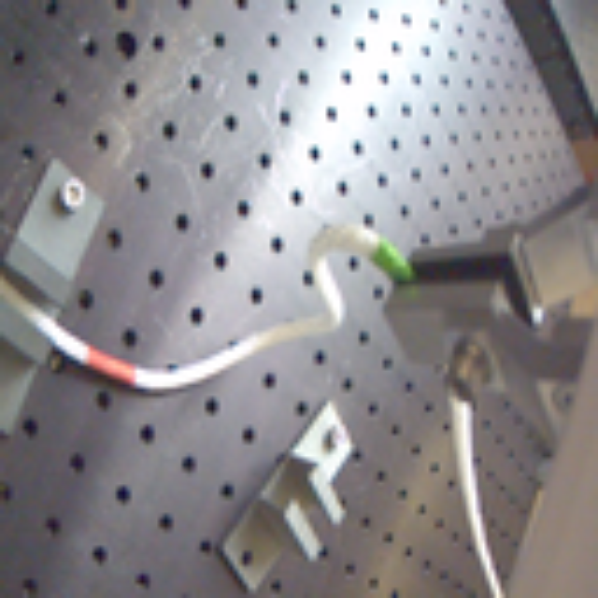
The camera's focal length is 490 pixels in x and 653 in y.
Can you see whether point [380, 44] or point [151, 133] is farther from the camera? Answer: Point [380, 44], by depth.
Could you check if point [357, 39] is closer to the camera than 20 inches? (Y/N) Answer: Y.
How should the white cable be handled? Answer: Grip it gently and avoid sharp kinks.
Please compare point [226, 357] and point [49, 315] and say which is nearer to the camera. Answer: Point [49, 315] is closer to the camera.
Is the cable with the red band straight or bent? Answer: It is bent, with a curvy shape.
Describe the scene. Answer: A metal board covered in a grid of small holes has metal brackets bolted to it. A white cable with red and green bands curves across the board from a bracket on the left to a dark grey device on the right. Another pale cable hangs down from a round metal connector.
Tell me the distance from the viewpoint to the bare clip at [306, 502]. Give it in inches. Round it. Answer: It's about 10 inches away.
